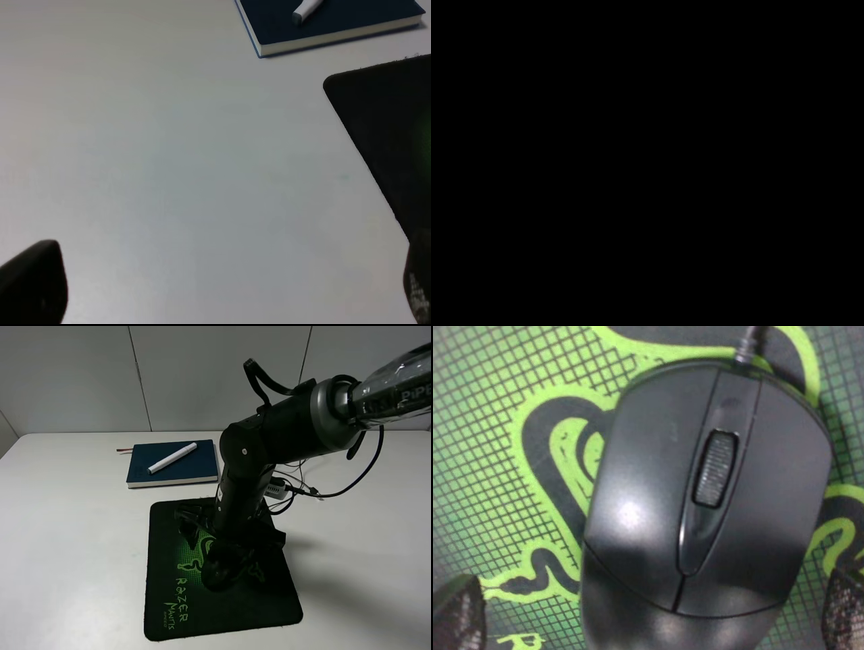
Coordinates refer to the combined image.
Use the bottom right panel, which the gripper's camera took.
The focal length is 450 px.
> Tell me the up/down offset of the black mouse @ (642, 498) relative to the end effector's line of sight in the wrist image. No need to be exact.
up 1 inch
